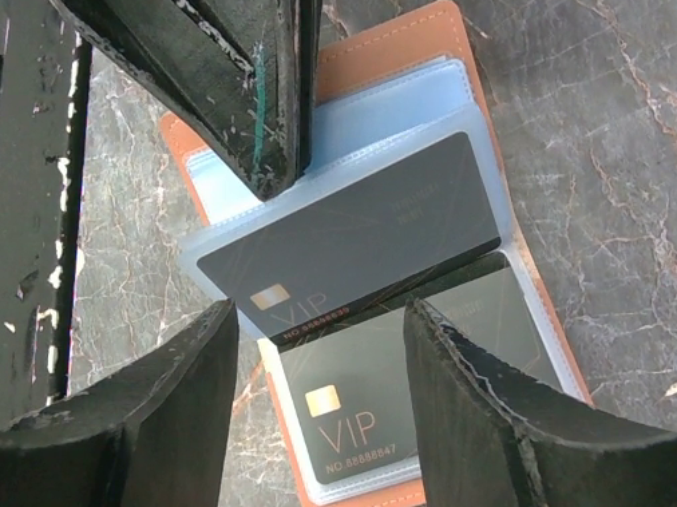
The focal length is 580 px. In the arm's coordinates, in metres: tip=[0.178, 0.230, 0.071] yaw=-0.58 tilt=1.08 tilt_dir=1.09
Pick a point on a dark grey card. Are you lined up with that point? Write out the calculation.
Dark grey card: pixel (390, 232)
Where the gripper would land if lowered straight down: (351, 322)
Gap right in the picture ≈ 0.017 m
Gap up in the picture ≈ 0.025 m
Picture right, in the arm's axes = (cos(yaw), sin(yaw)) = (cos(-0.58), sin(-0.58)) = (0.836, -0.548)
Picture up, in the arm's axes = (-sin(yaw), cos(yaw)) = (0.548, 0.836)
Move = gap right * picture right + gap up * picture up = 0.017 * (0.836, -0.548) + 0.025 * (0.548, 0.836) = (0.028, 0.012) m
Target = tip + move = (0.178, 0.230) + (0.028, 0.012) = (0.206, 0.242) m
Length of the move = sqrt(0.028^2 + 0.012^2) = 0.030 m
Lined up (within 0.02 m)? 0.030 >= 0.02, so no
